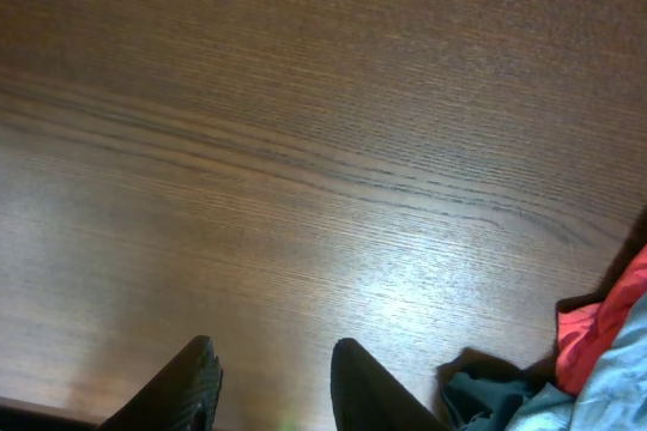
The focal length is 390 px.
[request] What two moves in the plane normal to the approach direction would put the TCP in line with the light grey-blue garment at x=617, y=401?
[reply] Right: 23.6 cm, down: 15.5 cm
[request] How much farther forward along the gripper's pointing direction is the light grey-blue garment at x=617, y=401 than the fingertips?
[reply] ~11.7 cm
